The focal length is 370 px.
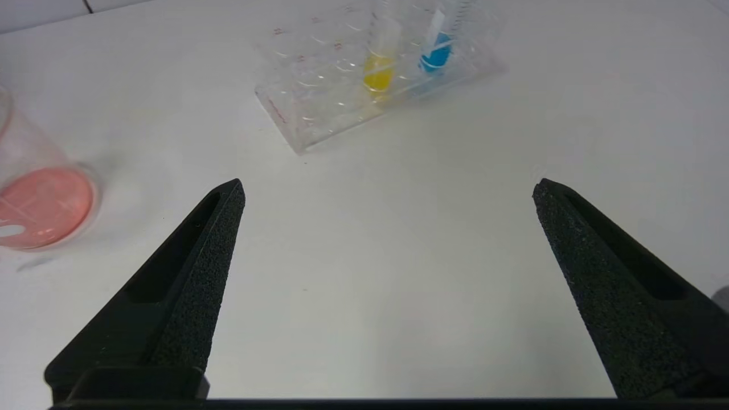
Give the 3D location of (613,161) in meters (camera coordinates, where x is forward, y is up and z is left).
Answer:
(0.406, 0.045, -0.282)

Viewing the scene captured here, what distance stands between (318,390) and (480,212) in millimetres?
210

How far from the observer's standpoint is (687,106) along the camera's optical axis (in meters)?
0.468

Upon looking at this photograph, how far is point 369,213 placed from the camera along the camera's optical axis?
331mm

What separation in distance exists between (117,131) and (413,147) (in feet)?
0.912

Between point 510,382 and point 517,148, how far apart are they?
23.2 centimetres

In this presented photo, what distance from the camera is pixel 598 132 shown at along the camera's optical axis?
1.384ft

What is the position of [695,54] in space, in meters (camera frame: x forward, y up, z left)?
(0.524, 0.212, -0.481)

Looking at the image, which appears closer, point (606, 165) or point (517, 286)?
point (517, 286)

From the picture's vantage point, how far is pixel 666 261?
358 mm

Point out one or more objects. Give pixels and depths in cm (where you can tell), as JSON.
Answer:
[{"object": "clear rack", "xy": [307, 91]}, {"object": "container", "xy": [40, 199], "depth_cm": 29.0}]

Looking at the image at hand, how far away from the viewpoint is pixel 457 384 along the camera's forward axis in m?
0.276

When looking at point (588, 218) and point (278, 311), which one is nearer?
point (588, 218)

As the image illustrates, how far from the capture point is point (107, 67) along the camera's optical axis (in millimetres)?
360

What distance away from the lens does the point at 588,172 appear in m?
0.392

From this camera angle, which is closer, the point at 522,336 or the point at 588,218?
the point at 588,218

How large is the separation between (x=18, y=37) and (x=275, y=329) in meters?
0.385

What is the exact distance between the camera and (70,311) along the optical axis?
10.29 inches
